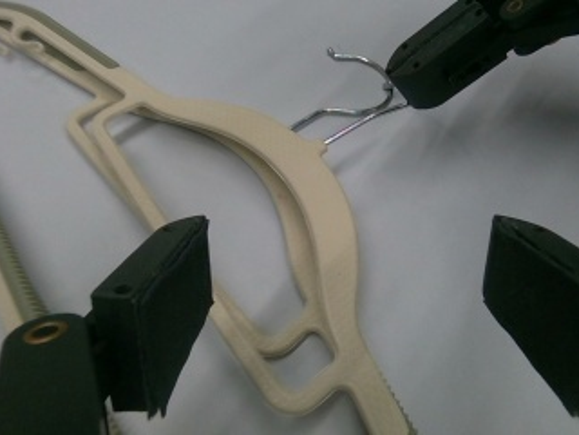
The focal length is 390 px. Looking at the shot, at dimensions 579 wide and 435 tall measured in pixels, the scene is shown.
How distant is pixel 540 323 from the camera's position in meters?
0.08

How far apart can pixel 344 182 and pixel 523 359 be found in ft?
0.33

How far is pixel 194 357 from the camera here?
0.14 metres

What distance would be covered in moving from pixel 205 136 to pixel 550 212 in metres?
0.17

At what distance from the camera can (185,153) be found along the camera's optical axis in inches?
7.33

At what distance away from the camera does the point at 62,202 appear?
0.560ft

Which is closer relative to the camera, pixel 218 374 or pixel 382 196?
pixel 218 374

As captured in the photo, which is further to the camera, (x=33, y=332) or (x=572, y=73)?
(x=572, y=73)

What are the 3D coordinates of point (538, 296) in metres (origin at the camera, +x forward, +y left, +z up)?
(0.078, -0.051, -0.016)

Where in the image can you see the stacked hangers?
(304, 191)

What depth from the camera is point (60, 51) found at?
0.22m

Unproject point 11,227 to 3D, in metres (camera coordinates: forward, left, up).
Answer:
(0.164, 0.113, -0.004)

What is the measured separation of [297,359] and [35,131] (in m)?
0.16

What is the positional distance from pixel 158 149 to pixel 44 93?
7.3 centimetres

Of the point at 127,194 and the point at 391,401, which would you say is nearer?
the point at 391,401

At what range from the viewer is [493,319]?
147 millimetres

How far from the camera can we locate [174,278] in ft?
0.26

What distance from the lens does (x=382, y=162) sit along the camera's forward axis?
0.19m
